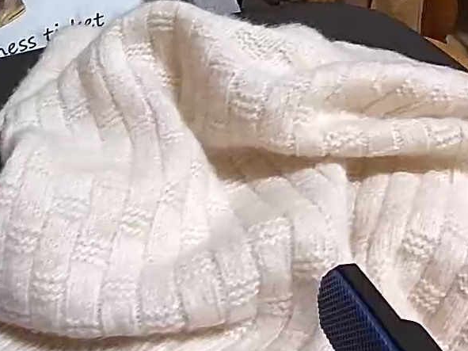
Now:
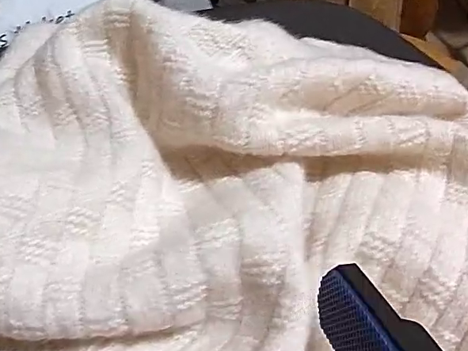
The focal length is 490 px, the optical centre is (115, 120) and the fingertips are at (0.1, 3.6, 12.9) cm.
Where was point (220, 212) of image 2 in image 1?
[270, 211]
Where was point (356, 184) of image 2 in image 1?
[394, 184]
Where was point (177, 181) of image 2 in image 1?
[222, 182]
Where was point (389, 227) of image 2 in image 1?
[428, 224]
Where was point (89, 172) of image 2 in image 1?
[140, 173]
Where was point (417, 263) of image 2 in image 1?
[455, 259]
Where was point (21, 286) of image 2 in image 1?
[78, 285]
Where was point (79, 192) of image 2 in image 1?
[132, 193]
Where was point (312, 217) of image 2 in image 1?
[354, 216]
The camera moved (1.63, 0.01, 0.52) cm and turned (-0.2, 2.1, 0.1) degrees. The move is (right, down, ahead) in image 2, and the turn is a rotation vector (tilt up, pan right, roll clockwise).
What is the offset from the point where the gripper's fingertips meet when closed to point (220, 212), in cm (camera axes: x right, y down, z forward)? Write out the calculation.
In image 1: (270, 211)
Lens distortion: too large to triangulate
Depth by eye ≈ 20.7 cm
Right of the camera ≈ 4.6 cm
Down from the camera ≈ 4.0 cm
Offset = (right, down, depth) - fingertips = (4.6, 4.0, 20.7) - (0.1, 3.6, 12.9) = (4.5, 0.4, 7.8) cm
Would closing now pinch that exact spot? no
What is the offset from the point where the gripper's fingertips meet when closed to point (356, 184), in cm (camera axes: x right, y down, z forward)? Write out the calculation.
In image 1: (394, 184)
Lens distortion: too large to triangulate
Depth by eye ≈ 22.2 cm
Right of the camera ≈ 12.1 cm
Down from the camera ≈ 3.2 cm
Offset = (right, down, depth) - fingertips = (12.1, 3.2, 22.2) - (0.1, 3.6, 12.9) = (12.0, -0.4, 9.3) cm
Would closing now pinch that exact spot? no
